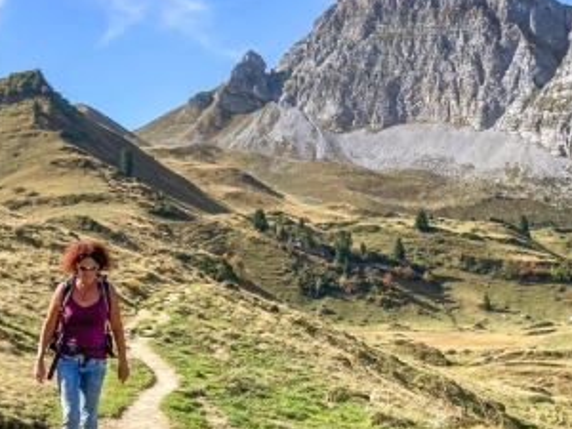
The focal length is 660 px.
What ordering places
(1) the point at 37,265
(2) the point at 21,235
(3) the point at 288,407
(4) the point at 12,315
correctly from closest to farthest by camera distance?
(3) the point at 288,407
(4) the point at 12,315
(1) the point at 37,265
(2) the point at 21,235

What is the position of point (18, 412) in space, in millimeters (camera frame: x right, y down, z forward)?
(-7413, 5463, 18632)

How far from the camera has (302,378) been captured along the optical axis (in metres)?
31.4

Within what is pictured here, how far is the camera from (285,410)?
2379 centimetres

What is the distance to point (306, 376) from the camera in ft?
106

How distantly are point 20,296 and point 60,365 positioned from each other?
2796 cm

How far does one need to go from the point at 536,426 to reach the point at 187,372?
2992 cm

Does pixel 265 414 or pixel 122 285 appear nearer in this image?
pixel 265 414

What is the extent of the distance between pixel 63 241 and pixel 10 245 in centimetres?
917

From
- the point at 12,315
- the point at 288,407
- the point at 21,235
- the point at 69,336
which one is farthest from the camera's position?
the point at 21,235

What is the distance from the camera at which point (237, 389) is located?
26237 millimetres

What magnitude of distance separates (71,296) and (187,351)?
2257 centimetres

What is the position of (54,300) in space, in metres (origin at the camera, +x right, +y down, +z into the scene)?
(-4.27, 1.57, 12.28)

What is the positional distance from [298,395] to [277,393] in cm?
85

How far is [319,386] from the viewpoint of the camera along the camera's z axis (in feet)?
98.3

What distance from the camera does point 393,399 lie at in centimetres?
3200

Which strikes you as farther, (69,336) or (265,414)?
(265,414)

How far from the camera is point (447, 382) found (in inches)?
2058

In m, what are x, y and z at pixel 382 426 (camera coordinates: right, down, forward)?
(3.30, 7.24, 23.19)

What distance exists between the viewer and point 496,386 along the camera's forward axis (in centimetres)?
6930

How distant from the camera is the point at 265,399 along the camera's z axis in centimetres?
2564

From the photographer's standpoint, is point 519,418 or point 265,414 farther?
point 519,418

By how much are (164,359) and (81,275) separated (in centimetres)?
1966
